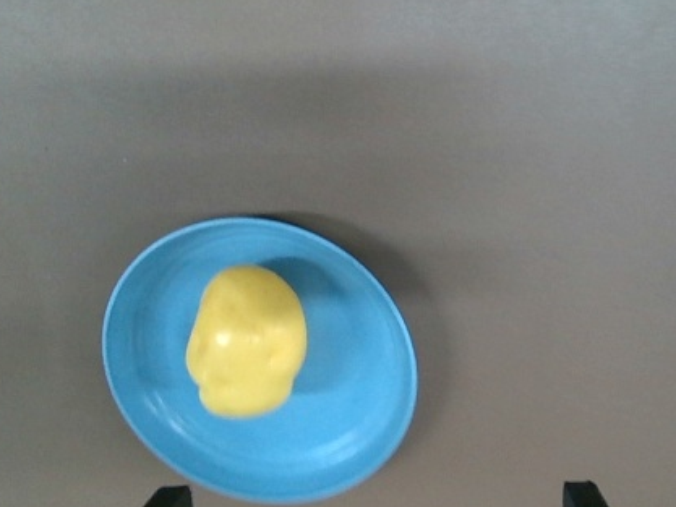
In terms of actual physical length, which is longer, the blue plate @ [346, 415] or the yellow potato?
the blue plate
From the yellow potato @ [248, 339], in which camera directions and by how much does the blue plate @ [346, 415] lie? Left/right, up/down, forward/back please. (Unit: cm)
right: 4.9 cm / down: 5.7 cm / forward: 5.6 cm
